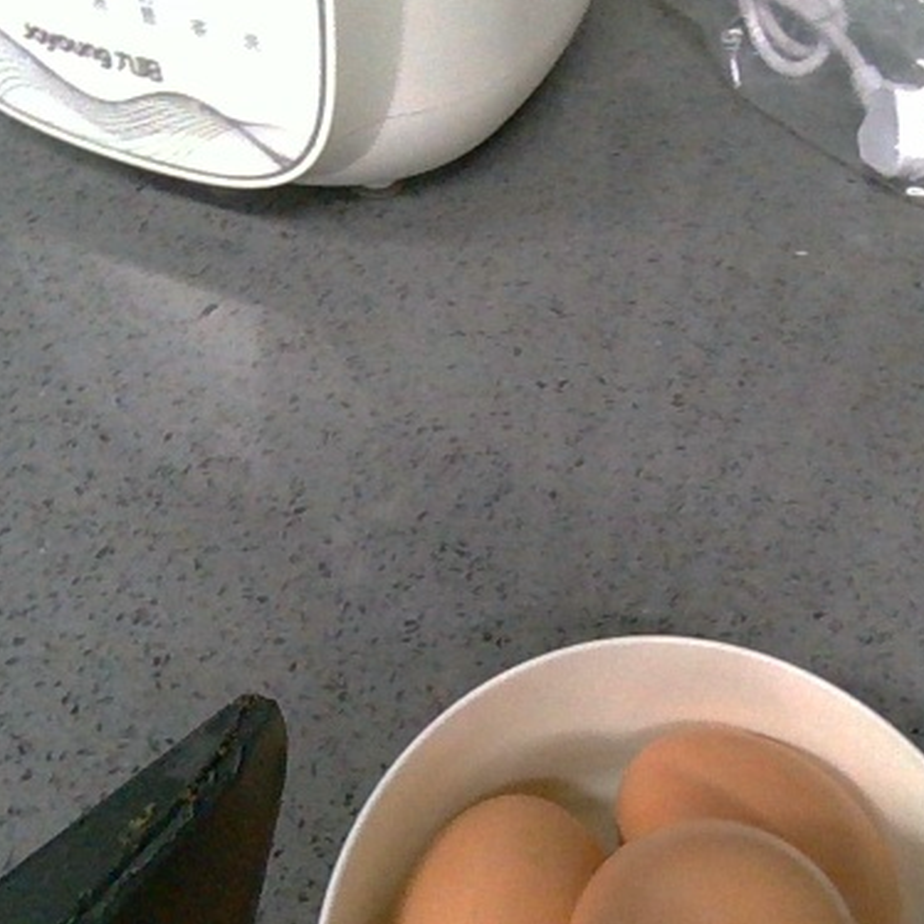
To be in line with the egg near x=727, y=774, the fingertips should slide 0.018 metres right.
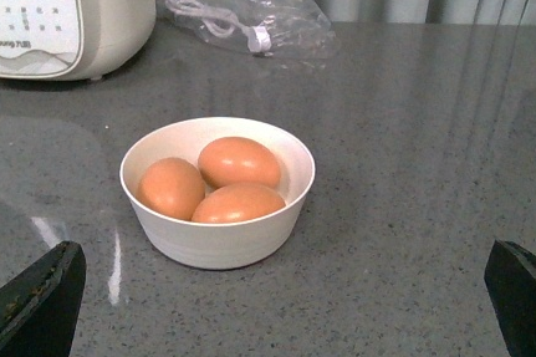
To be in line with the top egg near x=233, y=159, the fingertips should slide 0.011 metres left.
